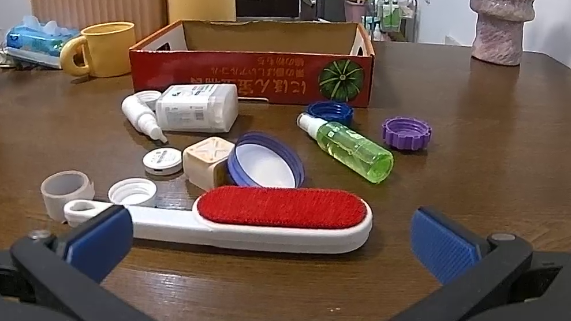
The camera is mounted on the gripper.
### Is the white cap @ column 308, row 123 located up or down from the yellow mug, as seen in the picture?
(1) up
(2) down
(2) down

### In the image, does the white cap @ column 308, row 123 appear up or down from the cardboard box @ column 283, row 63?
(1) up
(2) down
(2) down

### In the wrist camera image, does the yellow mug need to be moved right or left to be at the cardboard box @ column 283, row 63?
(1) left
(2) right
(2) right

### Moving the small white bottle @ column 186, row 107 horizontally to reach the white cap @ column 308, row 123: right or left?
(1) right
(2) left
(1) right

